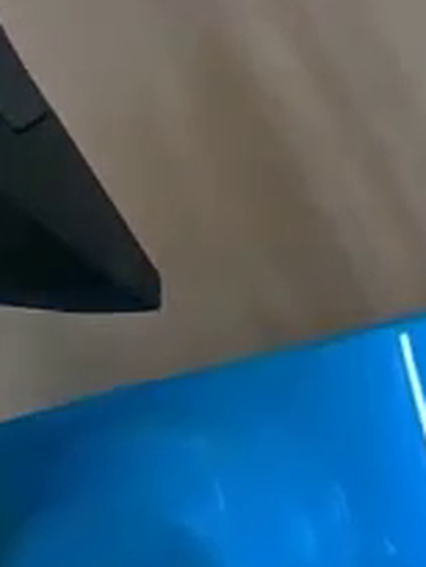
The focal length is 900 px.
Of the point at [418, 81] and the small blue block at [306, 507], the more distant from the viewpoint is the point at [418, 81].
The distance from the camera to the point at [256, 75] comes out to 12 cm.
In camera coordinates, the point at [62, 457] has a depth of 8 cm.
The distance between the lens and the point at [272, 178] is 12 cm.
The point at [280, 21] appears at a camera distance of 12 cm.
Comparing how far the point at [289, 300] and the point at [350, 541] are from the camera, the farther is the point at [289, 300].
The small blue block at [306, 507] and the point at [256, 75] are 6 cm apart.
